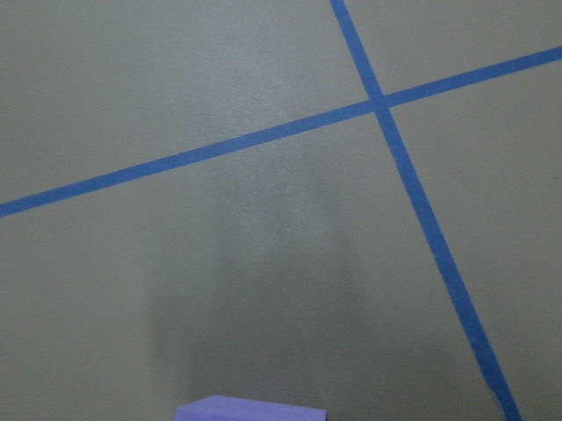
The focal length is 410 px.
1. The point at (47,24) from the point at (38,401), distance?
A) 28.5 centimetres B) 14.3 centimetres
A)
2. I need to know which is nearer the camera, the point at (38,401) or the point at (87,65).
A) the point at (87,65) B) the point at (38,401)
B)
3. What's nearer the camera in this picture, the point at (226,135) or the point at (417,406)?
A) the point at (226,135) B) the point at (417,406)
B)
